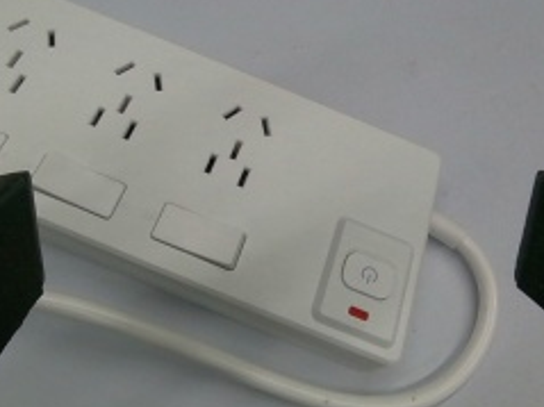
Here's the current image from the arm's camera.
Depth-wise, point 78,246 exceeds point 26,208 by 8 centimeters.
Between point 312,121 and point 39,155, the one more in the foreground is point 39,155.
A straight line from point 39,155 to point 26,208 would be 9 centimeters long.
